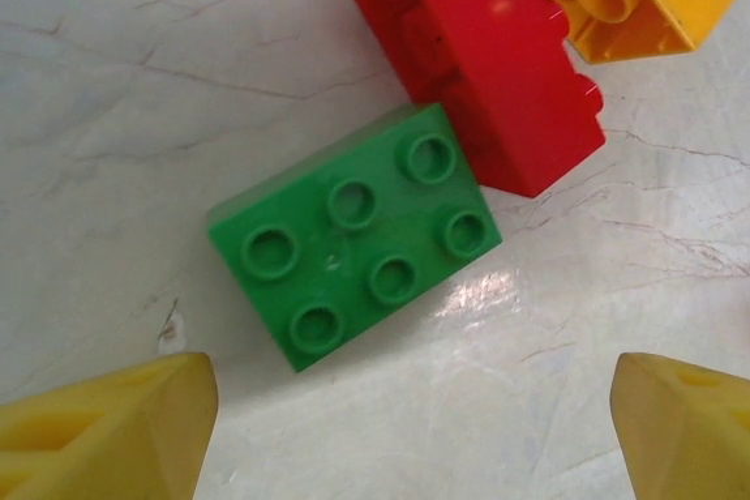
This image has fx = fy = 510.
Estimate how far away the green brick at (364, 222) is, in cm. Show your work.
Real span ≈ 4.6 cm
Endpoints: (248, 295), (464, 161)
Apparent span = √((464 - 248)² + (295 - 161)²) = 254 px
Depth = focal length · real span / apparent span = 510 · 4.6 / 254 = 9.2 cm
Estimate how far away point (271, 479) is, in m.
0.114
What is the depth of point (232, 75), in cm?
10.0
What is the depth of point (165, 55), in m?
0.096
